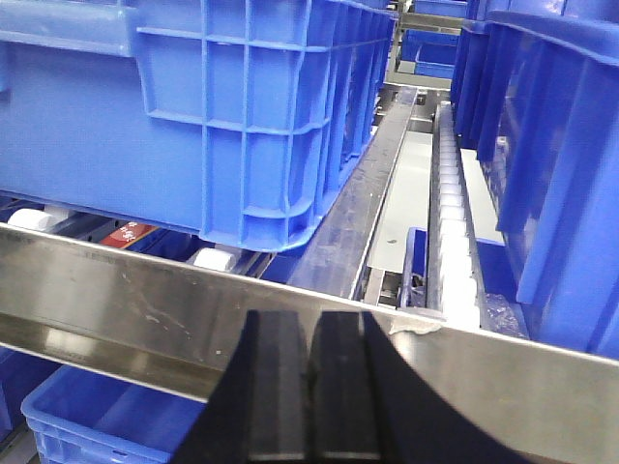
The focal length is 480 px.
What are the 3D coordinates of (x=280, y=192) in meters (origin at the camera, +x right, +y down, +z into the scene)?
(-0.019, -0.015, 0.310)

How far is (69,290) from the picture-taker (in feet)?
0.936

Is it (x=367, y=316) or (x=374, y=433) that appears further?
(x=367, y=316)

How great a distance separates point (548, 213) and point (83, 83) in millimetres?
288

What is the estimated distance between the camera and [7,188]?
1.161 feet

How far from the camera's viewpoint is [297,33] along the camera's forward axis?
260mm

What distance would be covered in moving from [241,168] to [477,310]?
167 mm

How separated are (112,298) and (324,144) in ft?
0.564

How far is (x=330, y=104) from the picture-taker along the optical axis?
0.334 m

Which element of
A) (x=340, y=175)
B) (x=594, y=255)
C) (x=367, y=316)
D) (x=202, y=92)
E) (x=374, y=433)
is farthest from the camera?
(x=340, y=175)

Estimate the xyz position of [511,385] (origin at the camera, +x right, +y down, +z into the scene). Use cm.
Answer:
(9.9, 8.4, 23.8)

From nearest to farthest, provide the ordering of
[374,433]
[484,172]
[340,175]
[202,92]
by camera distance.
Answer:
1. [374,433]
2. [202,92]
3. [340,175]
4. [484,172]

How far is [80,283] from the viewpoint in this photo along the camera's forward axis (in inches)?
11.10

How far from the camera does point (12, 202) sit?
37.0 cm

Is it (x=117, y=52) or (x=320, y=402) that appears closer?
(x=320, y=402)

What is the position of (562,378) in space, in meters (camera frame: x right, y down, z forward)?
(0.122, 0.079, 0.233)

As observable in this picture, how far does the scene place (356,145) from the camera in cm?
51.7

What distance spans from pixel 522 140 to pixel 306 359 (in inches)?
12.09

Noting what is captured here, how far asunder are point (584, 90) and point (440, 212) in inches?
8.18

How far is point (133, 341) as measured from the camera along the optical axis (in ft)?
0.931

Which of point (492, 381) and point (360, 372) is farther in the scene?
point (492, 381)

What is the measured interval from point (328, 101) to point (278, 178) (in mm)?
69

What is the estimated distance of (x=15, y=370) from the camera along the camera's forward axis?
0.767 m
